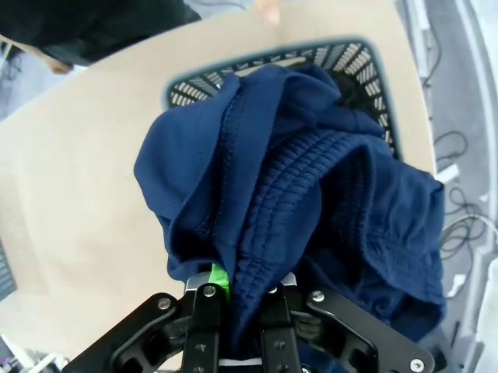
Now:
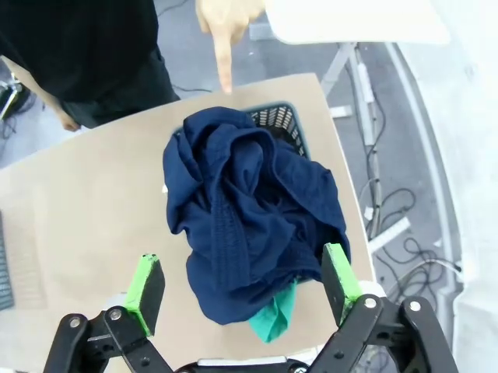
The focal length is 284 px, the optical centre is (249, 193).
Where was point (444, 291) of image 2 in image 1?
[482, 250]
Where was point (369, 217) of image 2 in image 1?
hidden
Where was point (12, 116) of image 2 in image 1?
[16, 56]
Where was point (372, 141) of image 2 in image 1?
[426, 72]
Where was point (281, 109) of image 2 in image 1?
[351, 47]
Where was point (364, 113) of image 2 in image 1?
[418, 39]
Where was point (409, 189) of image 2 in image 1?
[462, 133]
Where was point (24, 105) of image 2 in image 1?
hidden
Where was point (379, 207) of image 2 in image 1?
hidden
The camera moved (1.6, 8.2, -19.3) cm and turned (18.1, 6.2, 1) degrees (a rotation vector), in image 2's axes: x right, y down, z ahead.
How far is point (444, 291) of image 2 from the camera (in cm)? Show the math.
In image 1: (482, 250)
Lens distortion: too large to triangulate
Depth ≈ 136.9 cm
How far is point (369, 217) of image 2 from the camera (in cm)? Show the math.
In image 1: hidden, so can't triangulate
Depth ≈ 144.3 cm
